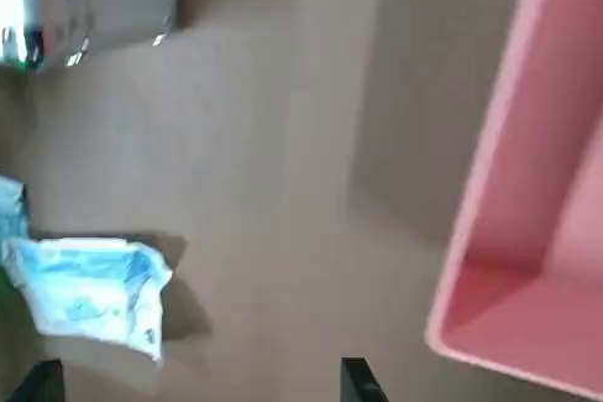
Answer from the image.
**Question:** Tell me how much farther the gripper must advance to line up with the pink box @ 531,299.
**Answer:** 16.3 cm in the pointing direction.

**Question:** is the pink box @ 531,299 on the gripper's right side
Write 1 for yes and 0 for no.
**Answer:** 1

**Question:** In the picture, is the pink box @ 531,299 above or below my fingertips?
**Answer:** The pink box @ 531,299 appears above the fingertips in the picture.

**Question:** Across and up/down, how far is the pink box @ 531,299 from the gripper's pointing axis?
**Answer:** The gripper should go 21.0 cm to the right and 3.4 cm down.

